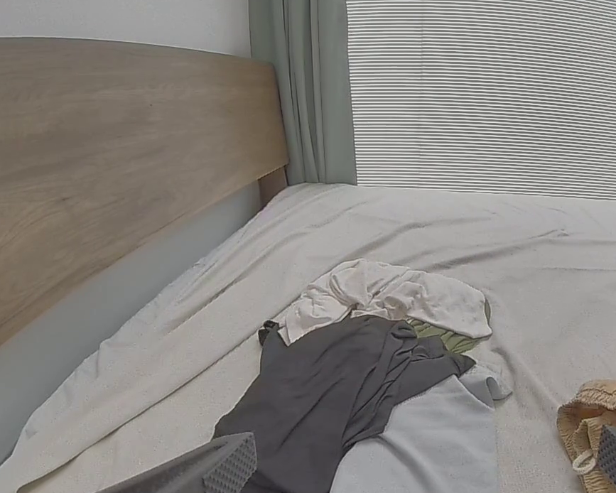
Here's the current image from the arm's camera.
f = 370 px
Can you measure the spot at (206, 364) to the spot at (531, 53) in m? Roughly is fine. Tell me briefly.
Estimated: 1.49 m.
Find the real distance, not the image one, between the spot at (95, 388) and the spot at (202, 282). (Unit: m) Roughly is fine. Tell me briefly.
They're about 0.32 m apart.
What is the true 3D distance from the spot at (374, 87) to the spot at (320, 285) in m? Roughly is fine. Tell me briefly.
~1.07 m
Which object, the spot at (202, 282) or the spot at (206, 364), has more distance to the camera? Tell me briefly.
That's the spot at (202, 282).
